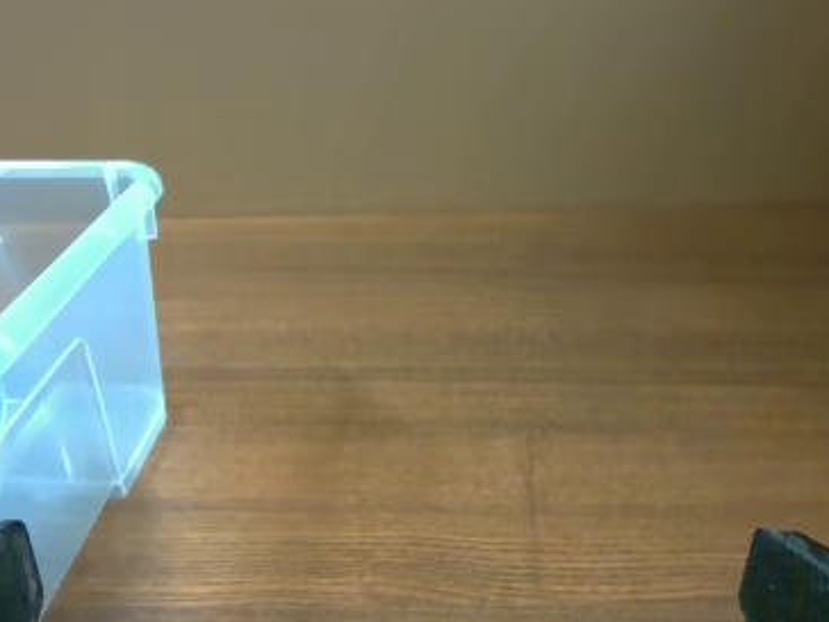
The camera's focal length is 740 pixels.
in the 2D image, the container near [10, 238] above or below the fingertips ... above
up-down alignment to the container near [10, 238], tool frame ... 62 millimetres down
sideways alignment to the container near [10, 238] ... 208 millimetres to the left
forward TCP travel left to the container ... 283 millimetres
